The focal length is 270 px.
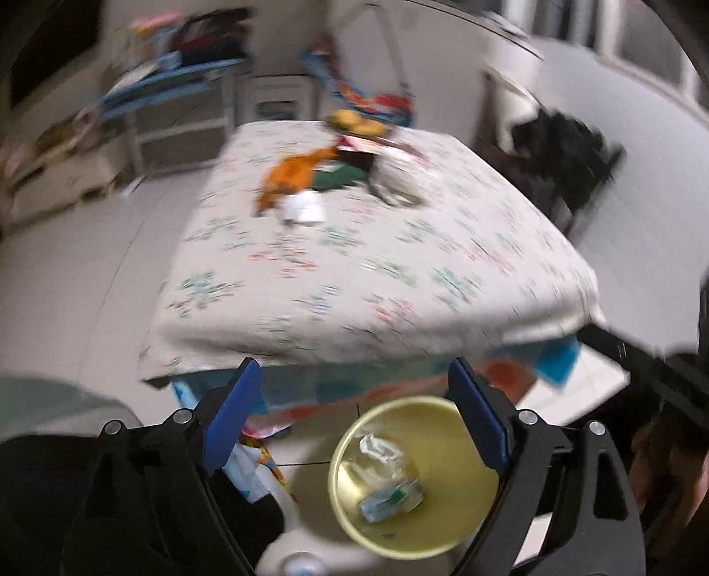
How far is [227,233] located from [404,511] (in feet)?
1.630

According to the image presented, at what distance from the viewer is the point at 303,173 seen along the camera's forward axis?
268mm

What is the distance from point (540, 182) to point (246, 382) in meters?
1.461

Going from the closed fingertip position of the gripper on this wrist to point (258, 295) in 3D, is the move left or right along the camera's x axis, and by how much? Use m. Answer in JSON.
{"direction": "left", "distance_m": 0.065}

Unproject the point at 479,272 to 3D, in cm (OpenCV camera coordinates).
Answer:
(11.6, -1.4, 23.3)

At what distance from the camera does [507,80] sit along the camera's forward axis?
941mm

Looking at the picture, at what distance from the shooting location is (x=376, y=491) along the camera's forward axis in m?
0.382

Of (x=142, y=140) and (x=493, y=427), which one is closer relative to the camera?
(x=493, y=427)

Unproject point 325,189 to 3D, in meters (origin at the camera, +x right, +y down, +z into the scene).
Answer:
(-0.032, -0.113, 0.300)

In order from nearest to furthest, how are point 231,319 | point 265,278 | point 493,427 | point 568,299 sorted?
point 493,427, point 231,319, point 265,278, point 568,299

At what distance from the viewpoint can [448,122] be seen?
1213 millimetres

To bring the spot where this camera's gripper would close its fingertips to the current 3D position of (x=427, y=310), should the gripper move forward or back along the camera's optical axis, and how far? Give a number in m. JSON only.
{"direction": "forward", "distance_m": 0.066}

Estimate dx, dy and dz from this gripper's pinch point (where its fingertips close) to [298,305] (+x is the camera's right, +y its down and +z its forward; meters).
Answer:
(-0.037, -0.023, 0.052)

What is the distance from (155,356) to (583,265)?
473mm

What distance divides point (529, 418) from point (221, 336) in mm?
178

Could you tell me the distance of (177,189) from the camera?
3.484 ft

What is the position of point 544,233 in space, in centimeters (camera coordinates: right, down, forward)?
(26.8, -7.6, 30.7)

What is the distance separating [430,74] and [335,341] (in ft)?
4.621

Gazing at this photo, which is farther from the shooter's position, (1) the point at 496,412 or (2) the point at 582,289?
(2) the point at 582,289

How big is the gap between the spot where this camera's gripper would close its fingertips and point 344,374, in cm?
12.1

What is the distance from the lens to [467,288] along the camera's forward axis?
0.707 feet

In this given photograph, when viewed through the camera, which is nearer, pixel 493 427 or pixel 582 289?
pixel 493 427

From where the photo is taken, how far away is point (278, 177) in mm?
254

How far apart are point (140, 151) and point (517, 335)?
1.735 meters

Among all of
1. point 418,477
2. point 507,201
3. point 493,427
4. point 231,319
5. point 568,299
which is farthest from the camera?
point 418,477

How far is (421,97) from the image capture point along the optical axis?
3.593ft

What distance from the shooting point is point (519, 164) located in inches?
42.58
